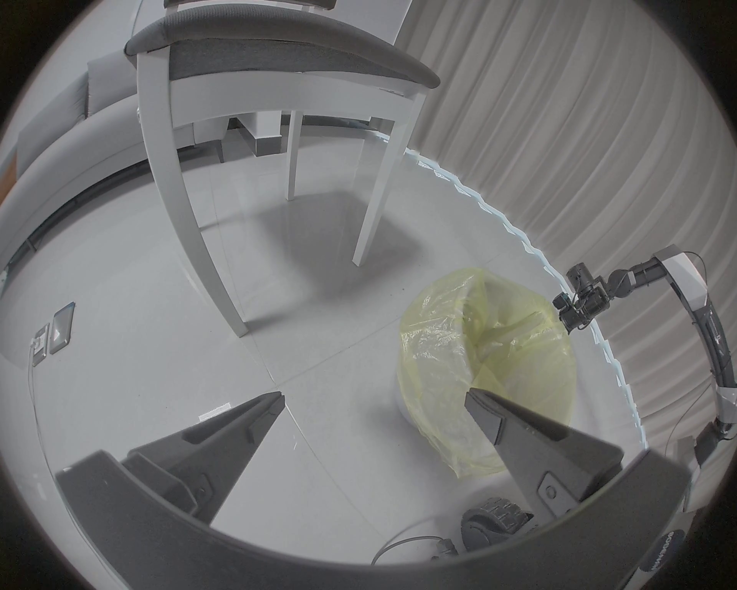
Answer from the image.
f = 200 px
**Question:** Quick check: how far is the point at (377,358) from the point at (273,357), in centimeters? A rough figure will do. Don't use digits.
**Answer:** Twenty-one centimetres

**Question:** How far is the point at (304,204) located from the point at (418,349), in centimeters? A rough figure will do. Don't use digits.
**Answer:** Sixty-five centimetres

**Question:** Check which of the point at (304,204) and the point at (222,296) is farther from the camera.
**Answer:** The point at (304,204)

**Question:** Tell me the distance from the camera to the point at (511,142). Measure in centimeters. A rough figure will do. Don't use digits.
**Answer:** Ninety-one centimetres

